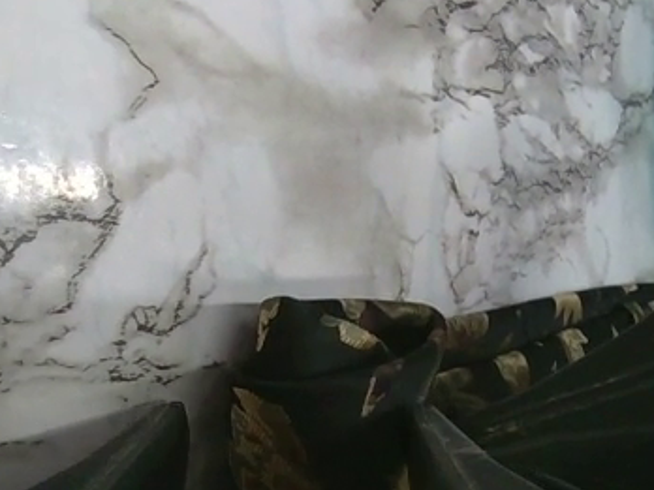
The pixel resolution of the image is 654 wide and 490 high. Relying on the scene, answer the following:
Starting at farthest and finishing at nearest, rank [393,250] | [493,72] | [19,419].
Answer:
1. [493,72]
2. [393,250]
3. [19,419]

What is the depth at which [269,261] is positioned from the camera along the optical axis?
0.174 metres

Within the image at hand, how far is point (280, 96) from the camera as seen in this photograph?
0.177 metres

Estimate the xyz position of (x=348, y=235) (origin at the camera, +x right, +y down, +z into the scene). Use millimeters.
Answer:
(6, -2, 198)

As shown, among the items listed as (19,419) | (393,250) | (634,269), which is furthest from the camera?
(634,269)

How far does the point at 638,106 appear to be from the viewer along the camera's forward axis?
15.69 inches

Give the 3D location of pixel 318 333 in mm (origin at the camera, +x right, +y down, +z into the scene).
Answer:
(-2, 18, 146)

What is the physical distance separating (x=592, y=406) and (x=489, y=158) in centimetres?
11.1

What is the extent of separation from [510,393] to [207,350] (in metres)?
0.126

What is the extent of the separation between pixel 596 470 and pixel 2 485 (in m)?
0.138

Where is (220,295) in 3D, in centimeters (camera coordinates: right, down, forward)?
(-2.3, 1.1, 16.2)

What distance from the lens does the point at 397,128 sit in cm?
21.7

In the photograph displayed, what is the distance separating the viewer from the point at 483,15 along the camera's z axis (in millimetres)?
259

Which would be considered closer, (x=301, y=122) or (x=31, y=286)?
(x=31, y=286)

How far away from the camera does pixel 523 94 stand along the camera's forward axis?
0.285 m

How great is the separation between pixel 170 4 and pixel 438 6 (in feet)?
0.356

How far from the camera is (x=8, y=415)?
0.402ft

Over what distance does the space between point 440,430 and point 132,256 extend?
68 millimetres

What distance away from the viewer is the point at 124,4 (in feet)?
0.471

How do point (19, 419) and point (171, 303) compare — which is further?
point (171, 303)

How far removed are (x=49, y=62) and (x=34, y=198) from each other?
0.024 metres

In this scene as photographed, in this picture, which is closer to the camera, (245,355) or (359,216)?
(245,355)

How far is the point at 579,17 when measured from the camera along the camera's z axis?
329 millimetres
